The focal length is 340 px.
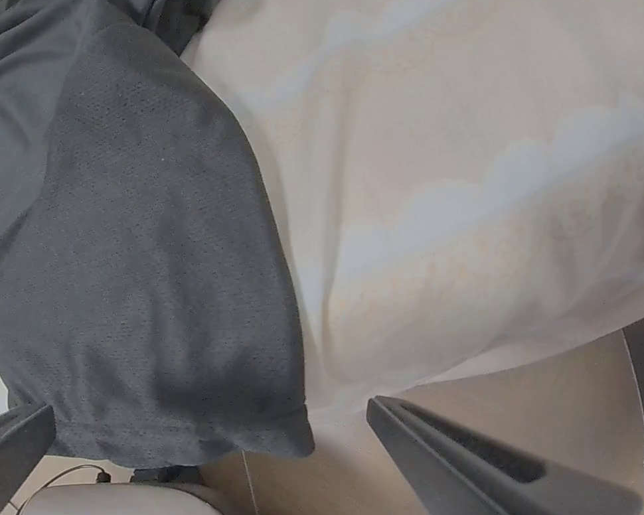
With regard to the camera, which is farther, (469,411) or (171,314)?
(469,411)

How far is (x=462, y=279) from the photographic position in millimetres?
105

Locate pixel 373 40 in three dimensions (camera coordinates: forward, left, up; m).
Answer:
(0.123, -0.025, 0.082)

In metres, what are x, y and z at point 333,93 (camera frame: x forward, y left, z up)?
(0.121, -0.007, 0.059)

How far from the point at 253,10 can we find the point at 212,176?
0.318ft

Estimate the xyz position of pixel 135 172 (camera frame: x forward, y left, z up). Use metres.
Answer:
(0.106, 0.064, 0.030)

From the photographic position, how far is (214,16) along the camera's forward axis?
0.470 feet

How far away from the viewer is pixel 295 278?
11.1 centimetres

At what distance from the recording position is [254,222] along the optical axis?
0.362 feet

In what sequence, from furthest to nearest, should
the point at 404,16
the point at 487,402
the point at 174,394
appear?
the point at 487,402 → the point at 404,16 → the point at 174,394

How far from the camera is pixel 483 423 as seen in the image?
46.5 centimetres

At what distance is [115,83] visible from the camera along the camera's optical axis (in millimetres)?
99

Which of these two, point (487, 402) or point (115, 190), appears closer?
point (115, 190)

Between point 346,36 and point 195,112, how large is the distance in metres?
0.069

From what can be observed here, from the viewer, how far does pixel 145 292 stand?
104 millimetres

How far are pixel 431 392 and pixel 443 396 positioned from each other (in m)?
0.018

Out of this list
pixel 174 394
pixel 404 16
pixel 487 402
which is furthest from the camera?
pixel 487 402

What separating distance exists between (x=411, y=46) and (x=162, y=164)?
0.333 ft

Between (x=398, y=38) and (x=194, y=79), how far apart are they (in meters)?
0.080

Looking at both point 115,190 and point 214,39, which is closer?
point 115,190

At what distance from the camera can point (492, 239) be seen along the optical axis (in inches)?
4.05

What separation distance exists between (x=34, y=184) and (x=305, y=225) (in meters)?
0.155

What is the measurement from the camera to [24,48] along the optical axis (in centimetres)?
19.8
